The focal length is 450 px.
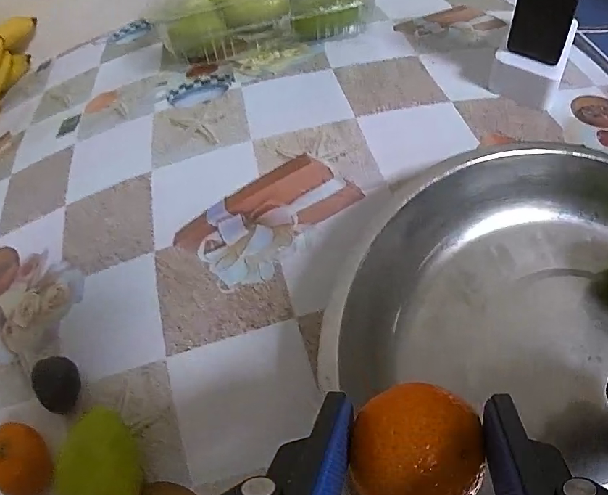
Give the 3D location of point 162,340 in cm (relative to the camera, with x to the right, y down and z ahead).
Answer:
(-7.0, 4.2, 20.6)

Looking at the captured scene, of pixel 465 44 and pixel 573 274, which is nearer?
pixel 573 274

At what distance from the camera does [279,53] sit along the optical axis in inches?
12.81

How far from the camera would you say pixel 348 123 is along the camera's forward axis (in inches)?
10.61

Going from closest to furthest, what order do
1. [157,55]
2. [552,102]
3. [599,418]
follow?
[599,418] < [552,102] < [157,55]

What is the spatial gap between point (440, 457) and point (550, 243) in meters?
0.152

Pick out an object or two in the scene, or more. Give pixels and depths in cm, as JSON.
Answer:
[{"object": "black charger", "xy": [543, 16], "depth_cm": 22.2}, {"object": "steel bowl", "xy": [398, 241], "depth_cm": 19.1}, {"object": "dark fruit", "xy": [56, 384], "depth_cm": 18.2}, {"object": "green fruit", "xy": [98, 466], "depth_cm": 14.6}]

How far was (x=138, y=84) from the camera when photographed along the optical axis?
331 mm

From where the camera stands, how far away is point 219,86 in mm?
308

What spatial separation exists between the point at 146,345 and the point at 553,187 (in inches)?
8.74

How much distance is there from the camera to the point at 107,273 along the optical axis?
232 millimetres

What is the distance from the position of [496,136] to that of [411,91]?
0.066m

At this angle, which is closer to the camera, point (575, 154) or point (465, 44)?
point (575, 154)

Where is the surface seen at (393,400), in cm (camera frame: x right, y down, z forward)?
(2.2, 3.9, 10.7)

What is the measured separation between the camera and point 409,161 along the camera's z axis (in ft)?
0.808

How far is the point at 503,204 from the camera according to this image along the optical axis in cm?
20.9

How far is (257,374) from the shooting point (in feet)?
0.623

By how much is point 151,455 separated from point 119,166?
0.594 ft
